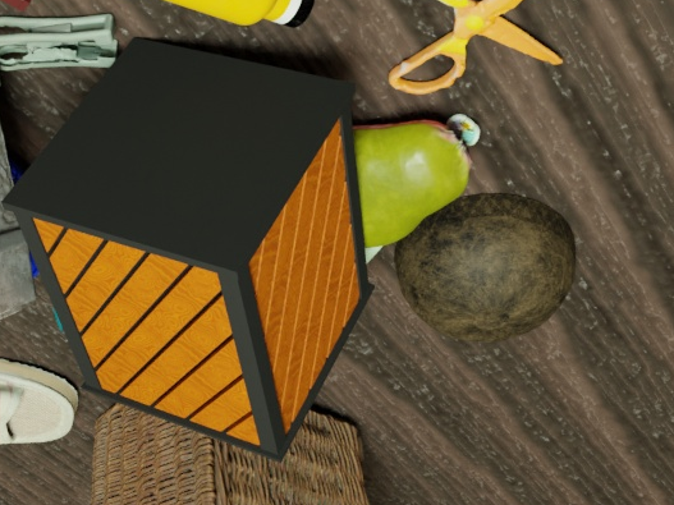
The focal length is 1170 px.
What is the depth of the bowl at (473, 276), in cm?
78.7
